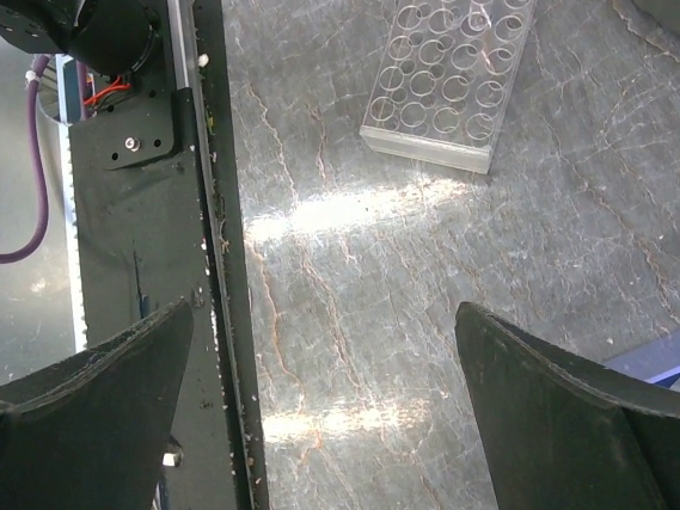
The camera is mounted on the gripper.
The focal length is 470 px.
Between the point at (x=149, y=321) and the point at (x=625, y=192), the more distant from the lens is the point at (x=625, y=192).
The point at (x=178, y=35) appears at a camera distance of 14.1 inches.
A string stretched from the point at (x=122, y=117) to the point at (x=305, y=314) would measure 8.4 inches.
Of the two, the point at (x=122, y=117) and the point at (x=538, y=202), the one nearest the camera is the point at (x=538, y=202).
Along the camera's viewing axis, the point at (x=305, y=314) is 12.3 inches out.
